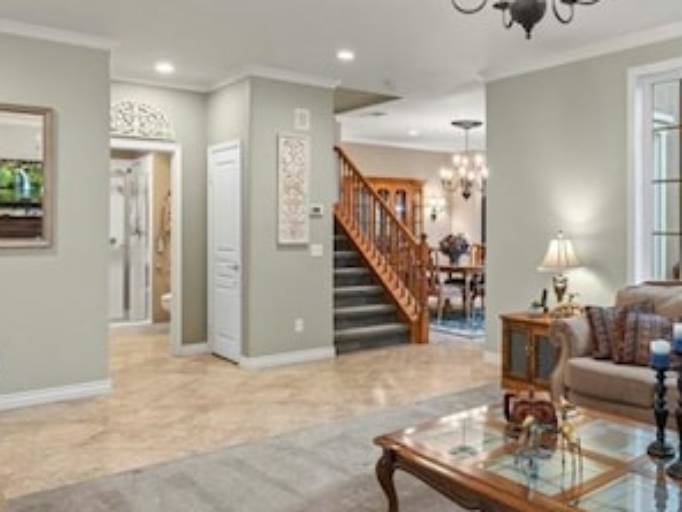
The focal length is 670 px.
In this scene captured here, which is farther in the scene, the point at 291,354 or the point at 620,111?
the point at 291,354

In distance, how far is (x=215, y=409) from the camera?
5234 millimetres

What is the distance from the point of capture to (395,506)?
296 cm

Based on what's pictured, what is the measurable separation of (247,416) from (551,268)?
2457 mm

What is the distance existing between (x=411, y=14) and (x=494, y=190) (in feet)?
6.62

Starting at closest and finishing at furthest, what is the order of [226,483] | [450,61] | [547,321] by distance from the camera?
1. [226,483]
2. [547,321]
3. [450,61]

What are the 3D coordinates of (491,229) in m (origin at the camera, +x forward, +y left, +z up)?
(6.04, -1.43, 0.25)

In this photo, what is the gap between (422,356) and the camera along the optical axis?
6.78 m

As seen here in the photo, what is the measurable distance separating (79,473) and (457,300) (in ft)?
22.8

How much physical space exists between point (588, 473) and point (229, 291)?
5.06m

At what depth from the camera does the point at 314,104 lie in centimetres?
683

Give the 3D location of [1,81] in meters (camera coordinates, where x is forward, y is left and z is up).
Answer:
(5.42, 2.35, 1.27)

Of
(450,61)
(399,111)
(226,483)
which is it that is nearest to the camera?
(226,483)

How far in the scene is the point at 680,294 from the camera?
4.08 m

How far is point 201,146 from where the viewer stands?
24.6 feet

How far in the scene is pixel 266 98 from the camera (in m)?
6.55

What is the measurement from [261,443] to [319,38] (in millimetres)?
3027

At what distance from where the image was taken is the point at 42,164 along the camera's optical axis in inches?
219

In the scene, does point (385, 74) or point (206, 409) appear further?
point (385, 74)

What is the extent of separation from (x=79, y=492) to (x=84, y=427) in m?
1.25

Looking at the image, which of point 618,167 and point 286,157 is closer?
point 618,167

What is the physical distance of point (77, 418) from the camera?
5173 mm

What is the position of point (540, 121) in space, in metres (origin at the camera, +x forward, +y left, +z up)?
(5.51, -1.74, 1.17)
